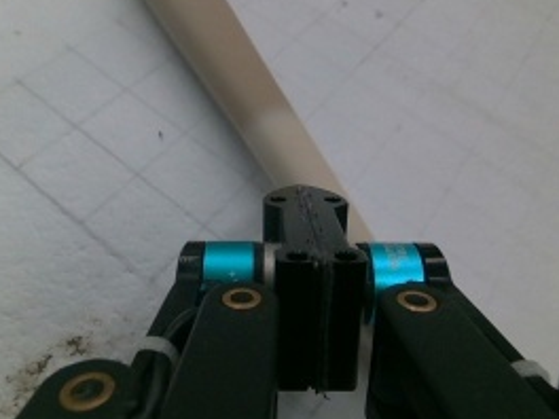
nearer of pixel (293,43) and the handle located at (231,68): The handle located at (231,68).
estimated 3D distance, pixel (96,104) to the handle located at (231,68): 4.1 centimetres.
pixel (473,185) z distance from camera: 14.7 centimetres.
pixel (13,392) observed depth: 9.2 centimetres.
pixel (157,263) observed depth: 11.3 centimetres.
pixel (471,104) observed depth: 16.6 centimetres.
